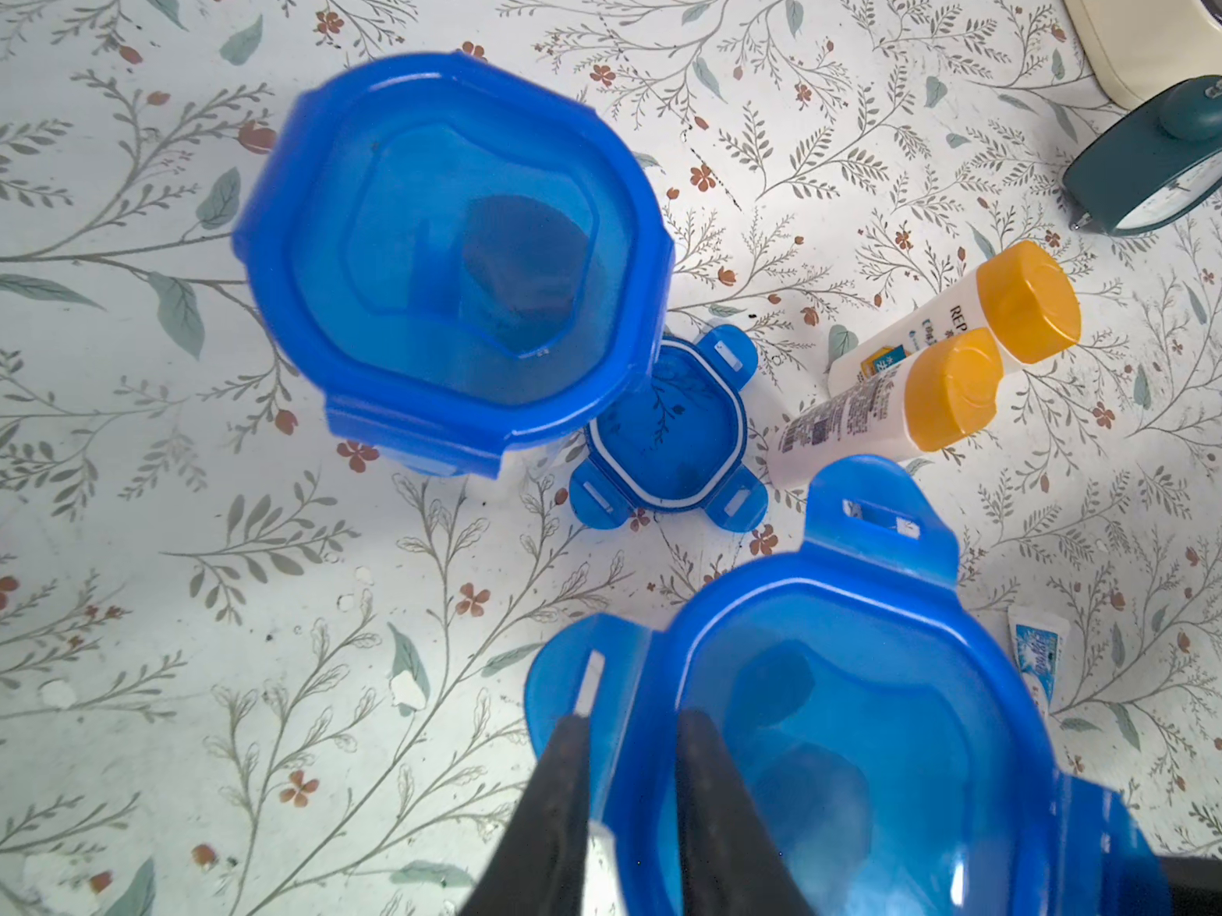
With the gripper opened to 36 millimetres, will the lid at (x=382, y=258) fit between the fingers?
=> no
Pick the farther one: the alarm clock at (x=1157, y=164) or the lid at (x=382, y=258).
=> Looks like the alarm clock.
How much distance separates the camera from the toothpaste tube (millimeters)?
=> Roughly 287 millimetres.
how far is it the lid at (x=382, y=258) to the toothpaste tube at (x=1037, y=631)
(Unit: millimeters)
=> That's roughly 350 millimetres.
